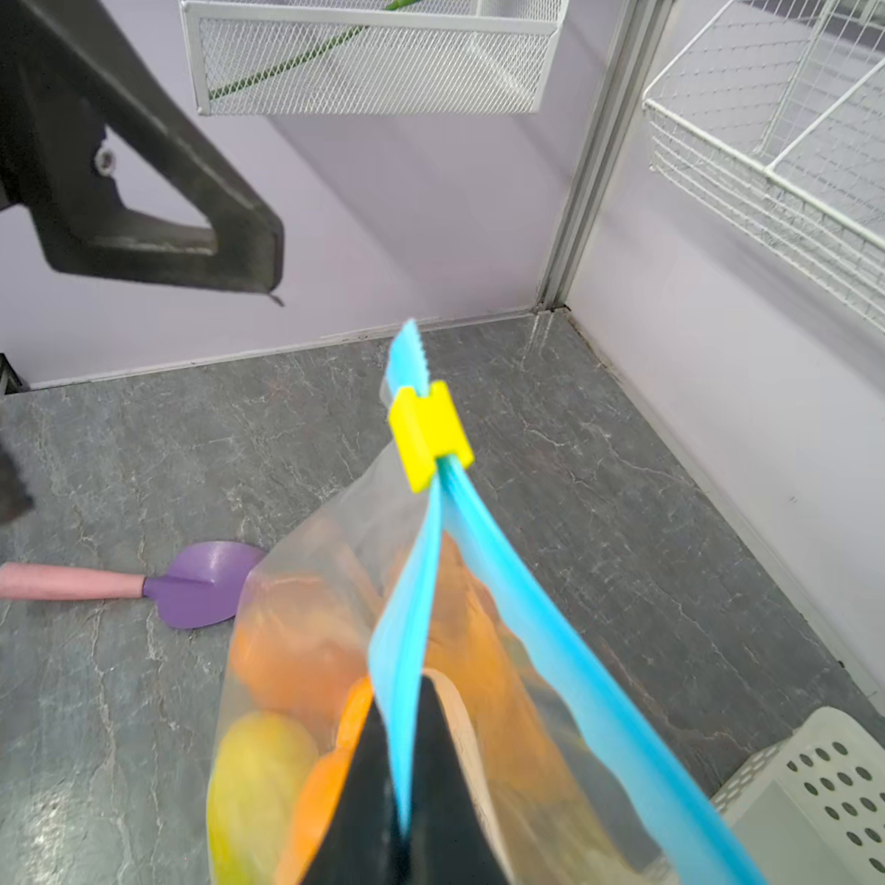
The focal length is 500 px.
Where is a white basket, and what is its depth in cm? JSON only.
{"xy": [338, 57], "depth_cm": 34.7}
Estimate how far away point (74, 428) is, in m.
0.528
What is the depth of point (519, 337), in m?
0.675
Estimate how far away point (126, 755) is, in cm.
34.5
